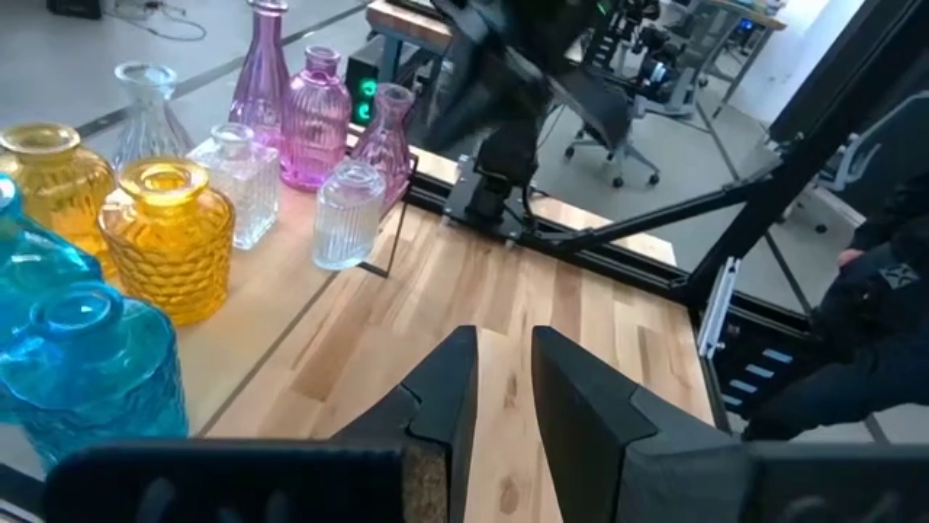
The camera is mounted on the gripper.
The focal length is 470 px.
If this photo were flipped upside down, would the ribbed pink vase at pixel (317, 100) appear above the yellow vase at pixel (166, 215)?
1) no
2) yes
1
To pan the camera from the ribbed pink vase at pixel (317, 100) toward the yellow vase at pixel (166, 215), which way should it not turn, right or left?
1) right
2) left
1
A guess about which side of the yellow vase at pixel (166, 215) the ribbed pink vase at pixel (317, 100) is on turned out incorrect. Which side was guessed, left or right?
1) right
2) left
2
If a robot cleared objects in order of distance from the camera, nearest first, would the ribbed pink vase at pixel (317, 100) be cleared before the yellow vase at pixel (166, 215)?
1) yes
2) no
2
